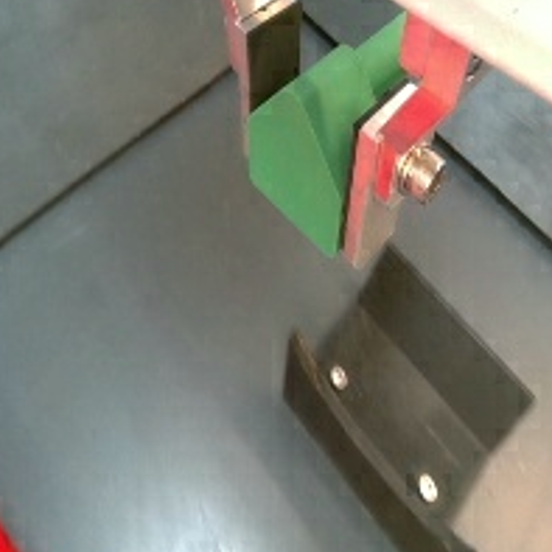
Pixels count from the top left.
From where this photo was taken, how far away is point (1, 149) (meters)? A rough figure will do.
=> About 0.32 m.
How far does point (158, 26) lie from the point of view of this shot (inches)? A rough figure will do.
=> About 15 in.
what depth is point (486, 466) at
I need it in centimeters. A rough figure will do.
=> About 28 cm.
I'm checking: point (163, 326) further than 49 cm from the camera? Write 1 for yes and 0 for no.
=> 0
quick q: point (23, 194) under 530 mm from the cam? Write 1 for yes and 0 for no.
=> 1
